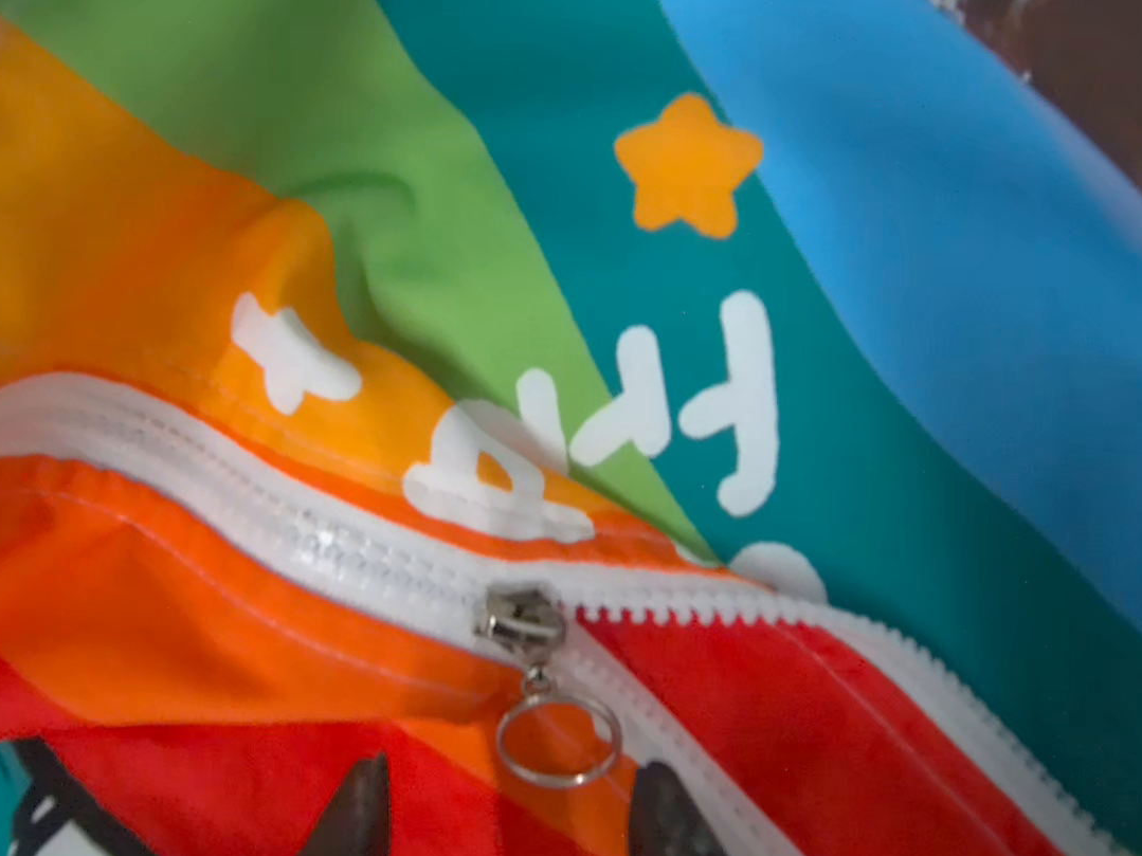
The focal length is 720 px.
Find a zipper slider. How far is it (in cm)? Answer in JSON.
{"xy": [523, 620], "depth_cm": 10.5}
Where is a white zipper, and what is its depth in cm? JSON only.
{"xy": [368, 562], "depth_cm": 10.4}
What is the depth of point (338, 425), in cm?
10.3
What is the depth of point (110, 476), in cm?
10.2
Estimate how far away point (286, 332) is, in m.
0.103
